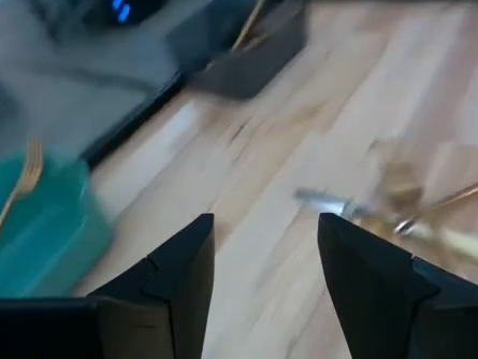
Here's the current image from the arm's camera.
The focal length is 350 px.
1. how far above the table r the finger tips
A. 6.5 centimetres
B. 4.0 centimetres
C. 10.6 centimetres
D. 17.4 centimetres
D. 17.4 centimetres
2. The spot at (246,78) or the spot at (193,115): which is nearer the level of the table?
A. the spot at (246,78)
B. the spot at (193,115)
B. the spot at (193,115)
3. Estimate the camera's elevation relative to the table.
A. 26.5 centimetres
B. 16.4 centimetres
A. 26.5 centimetres
